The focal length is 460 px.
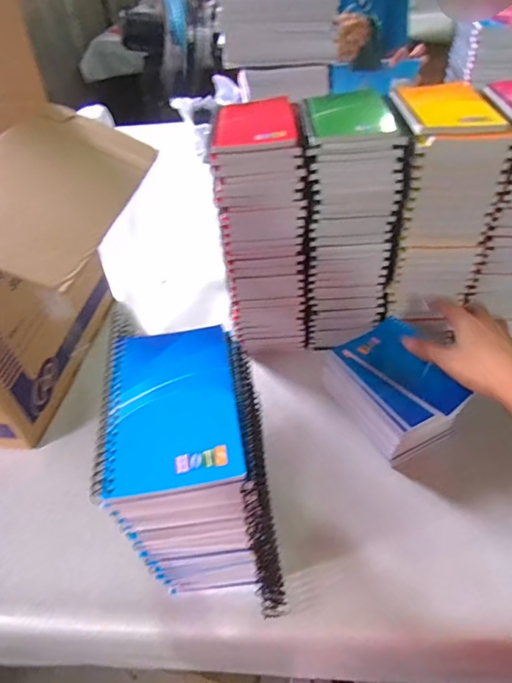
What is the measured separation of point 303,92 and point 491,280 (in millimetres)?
499

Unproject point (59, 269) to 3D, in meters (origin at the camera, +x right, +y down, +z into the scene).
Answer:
(-0.162, -0.059, 0.376)

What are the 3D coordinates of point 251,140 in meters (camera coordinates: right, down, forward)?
(-0.004, -0.193, 0.438)

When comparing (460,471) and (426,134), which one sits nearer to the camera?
(426,134)

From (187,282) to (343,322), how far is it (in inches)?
10.93

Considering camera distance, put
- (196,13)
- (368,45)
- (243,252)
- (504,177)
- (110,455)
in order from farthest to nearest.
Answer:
1. (196,13)
2. (368,45)
3. (243,252)
4. (504,177)
5. (110,455)

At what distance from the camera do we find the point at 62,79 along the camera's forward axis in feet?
6.623

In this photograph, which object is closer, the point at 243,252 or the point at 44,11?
the point at 243,252

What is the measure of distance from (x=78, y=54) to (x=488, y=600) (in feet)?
8.146

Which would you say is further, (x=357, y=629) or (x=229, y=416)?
(x=357, y=629)

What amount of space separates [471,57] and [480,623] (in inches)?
40.01

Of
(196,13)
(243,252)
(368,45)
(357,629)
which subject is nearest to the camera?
(357,629)

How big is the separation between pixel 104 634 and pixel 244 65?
84.1 cm

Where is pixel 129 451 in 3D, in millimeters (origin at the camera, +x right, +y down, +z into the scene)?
(-77, 67, 278)

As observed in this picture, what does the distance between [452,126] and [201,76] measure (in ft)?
4.441

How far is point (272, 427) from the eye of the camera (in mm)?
531

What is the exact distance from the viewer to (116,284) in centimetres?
75.3

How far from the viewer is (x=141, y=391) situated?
31.0 cm

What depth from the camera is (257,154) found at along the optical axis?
17.19 inches

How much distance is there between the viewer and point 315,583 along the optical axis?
410 millimetres

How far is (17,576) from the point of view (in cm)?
43.3

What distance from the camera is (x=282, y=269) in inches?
20.84

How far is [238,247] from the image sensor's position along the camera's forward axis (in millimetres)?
513
